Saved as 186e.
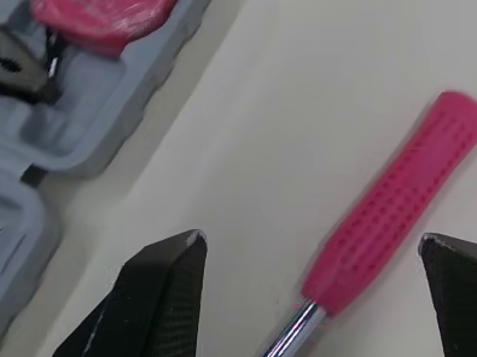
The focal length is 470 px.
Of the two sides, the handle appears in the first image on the right.
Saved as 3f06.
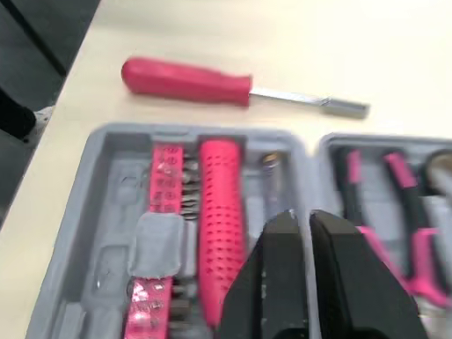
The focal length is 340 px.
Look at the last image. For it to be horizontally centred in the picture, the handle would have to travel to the right.
